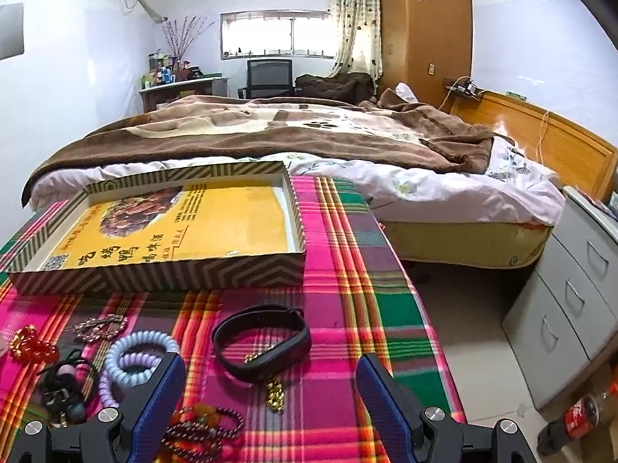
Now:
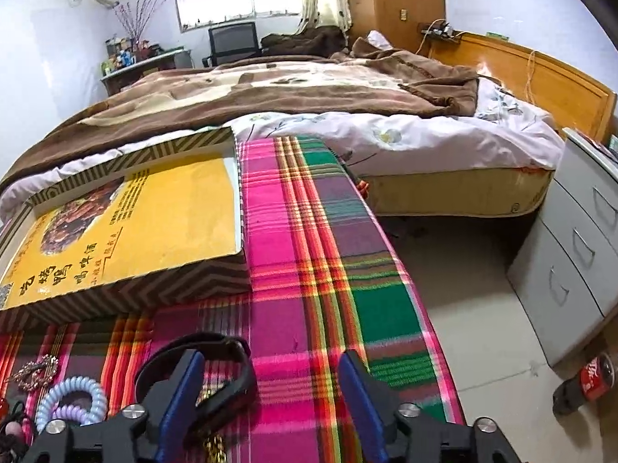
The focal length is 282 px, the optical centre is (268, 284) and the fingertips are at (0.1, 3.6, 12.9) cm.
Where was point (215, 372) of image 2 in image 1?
[268, 336]
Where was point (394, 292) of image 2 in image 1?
[405, 297]
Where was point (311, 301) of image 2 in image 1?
[345, 296]
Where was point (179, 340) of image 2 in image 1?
[248, 309]
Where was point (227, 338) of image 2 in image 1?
[290, 308]
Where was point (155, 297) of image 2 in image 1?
[228, 278]
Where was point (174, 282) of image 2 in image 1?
[249, 268]
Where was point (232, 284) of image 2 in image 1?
[291, 277]
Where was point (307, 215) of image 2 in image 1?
[342, 239]
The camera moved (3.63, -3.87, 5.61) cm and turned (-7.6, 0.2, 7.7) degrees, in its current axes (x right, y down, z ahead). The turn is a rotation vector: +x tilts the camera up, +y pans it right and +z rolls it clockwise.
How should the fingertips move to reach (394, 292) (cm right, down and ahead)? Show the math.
In image 1: (405, 297)
Lens distortion: small
With the camera's turn undone = (405, 297) rotated by (7.6, -0.2, -7.7) degrees = (403, 241)
Disparity in y = 241 - 292 = -51 px
Pixels from centre = 241 - 284 = -43 px
Depth = (focal length * move down - pixels from centre * move ahead) / disparity = (282 * (-3.87) - (-43) * 5.61) / (-51) = (-1091.34 - (-241.23)) / (-51) = -850.11 / (-51) = 16.7 cm
Right of the camera ≈ 8.0 cm
Down from the camera ≈ 0.4 cm
From the fingertips = (right, down, depth) - fingertips = (8.0, 0.4, 16.7) - (0.1, 3.6, 12.9) = (7.9, -3.2, 3.8) cm
Between the fingers? no
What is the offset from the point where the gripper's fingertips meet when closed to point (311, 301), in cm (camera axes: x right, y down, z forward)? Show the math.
In image 1: (345, 296)
Lens distortion: small
With the camera's turn undone = (345, 296) rotated by (7.6, -0.2, -7.7) degrees = (343, 248)
Disparity in y = 248 - 301 = -53 px
Pixels from centre = 248 - 284 = -36 px
Depth = (focal length * move down - pixels from centre * move ahead) / disparity = (282 * (-3.87) - (-36) * 5.61) / (-53) = (-1091.34 - (-201.96)) / (-53) = -889.38 / (-53) = 16.8 cm
Right of the camera = (x - centre x) * depth / focal length = (311 - 268) * 16.8 / 282 = 2.6 cm
Down from the camera = (y - centre y) * depth / focal length = (301 - 284) * 16.8 / 282 = 1.0 cm
From the fingertips = (right, down, depth) - fingertips = (2.6, 1.0, 16.8) - (0.1, 3.6, 12.9) = (2.5, -2.6, 3.9) cm
Between the fingers? no
